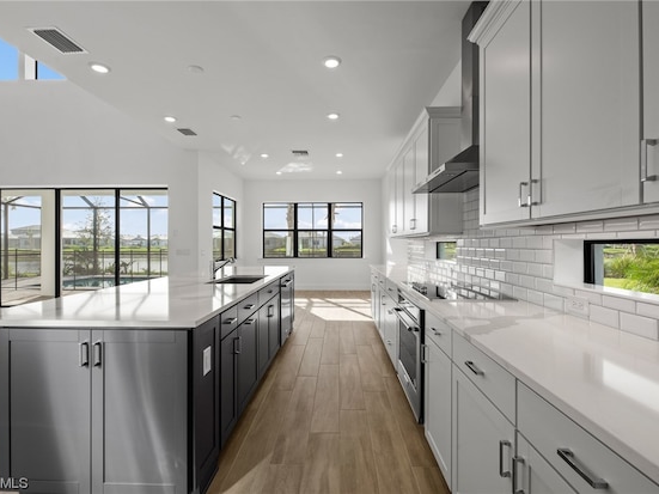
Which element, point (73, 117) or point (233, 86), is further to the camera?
point (73, 117)

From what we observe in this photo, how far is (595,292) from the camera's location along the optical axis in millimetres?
1457

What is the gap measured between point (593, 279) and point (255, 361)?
2.24m

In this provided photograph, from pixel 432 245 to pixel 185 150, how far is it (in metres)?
4.43

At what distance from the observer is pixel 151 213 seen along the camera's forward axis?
6126mm

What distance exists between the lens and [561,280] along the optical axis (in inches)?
66.3

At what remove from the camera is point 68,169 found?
5.92 metres

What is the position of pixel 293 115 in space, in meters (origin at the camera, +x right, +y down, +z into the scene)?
(-0.44, -1.63, 4.12)

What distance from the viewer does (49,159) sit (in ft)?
19.4

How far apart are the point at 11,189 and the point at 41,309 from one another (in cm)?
624

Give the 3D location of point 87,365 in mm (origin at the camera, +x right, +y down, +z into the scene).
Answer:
(-1127, 553, 1563)

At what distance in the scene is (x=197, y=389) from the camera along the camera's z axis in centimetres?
159

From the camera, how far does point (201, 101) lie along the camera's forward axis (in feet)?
12.2

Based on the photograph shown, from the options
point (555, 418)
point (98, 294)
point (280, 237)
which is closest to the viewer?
point (555, 418)

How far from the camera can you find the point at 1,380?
1592mm

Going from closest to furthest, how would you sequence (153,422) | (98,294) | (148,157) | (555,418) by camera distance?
(555,418) → (153,422) → (98,294) → (148,157)

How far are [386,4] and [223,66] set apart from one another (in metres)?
1.56

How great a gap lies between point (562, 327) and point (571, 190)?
0.60 metres

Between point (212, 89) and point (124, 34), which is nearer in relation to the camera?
point (124, 34)

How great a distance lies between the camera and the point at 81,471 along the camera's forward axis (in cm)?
158

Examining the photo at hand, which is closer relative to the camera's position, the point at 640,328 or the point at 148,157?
the point at 640,328

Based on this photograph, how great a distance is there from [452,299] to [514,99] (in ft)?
3.85

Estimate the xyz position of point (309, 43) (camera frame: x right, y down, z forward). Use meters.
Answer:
(-0.16, -1.63, 2.66)
